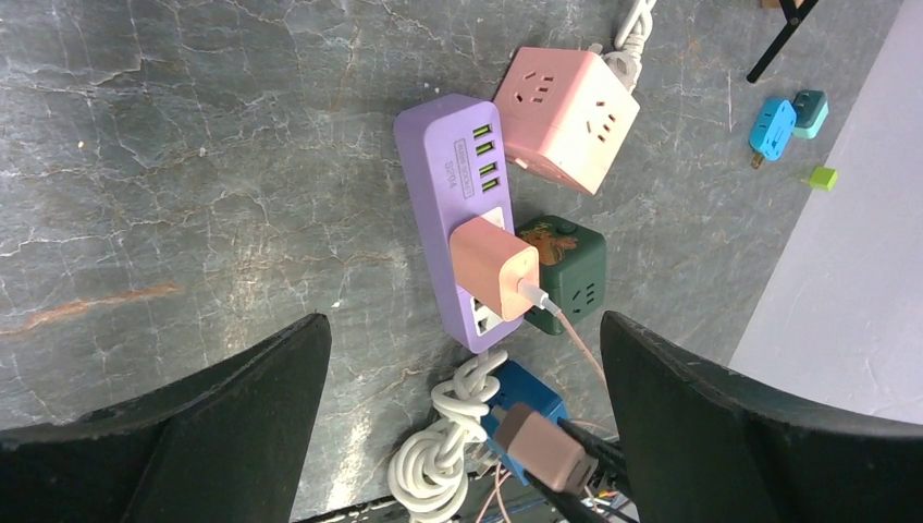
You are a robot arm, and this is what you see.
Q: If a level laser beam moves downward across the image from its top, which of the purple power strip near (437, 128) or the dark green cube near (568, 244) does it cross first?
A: The purple power strip
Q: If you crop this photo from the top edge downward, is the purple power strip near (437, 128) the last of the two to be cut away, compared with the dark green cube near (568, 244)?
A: No
